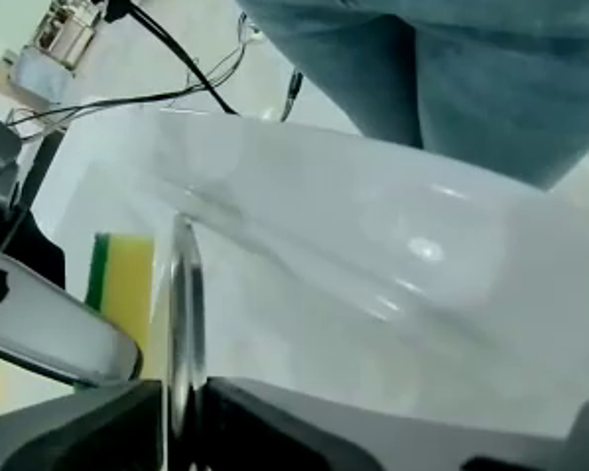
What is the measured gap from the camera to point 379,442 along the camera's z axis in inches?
2.47

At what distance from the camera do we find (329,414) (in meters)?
0.08

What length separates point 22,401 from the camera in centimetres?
21.7

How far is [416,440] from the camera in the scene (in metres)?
0.06
